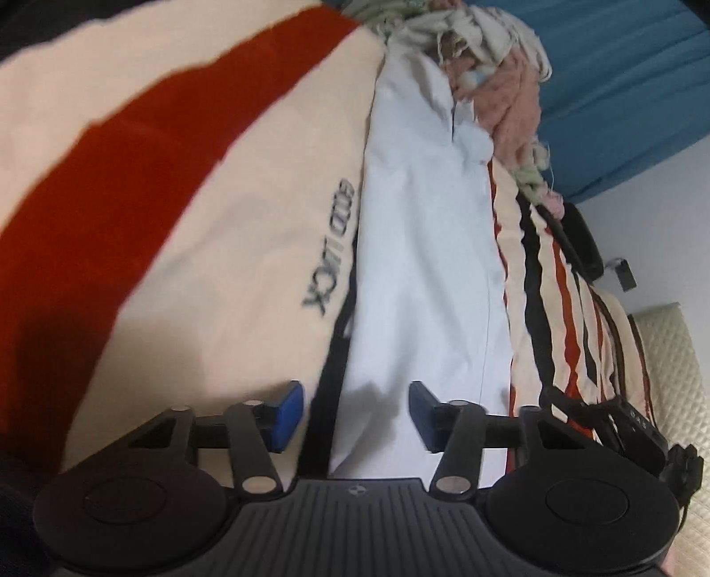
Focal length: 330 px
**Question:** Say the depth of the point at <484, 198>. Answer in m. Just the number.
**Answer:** 0.527

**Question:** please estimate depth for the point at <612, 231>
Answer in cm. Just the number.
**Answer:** 168.0

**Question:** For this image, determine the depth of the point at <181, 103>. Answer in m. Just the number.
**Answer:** 0.194

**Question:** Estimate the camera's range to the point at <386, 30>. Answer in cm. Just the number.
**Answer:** 96.1

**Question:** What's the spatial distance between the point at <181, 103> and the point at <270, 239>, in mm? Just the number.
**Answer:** 139

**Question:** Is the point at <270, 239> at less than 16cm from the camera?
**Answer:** Nope.

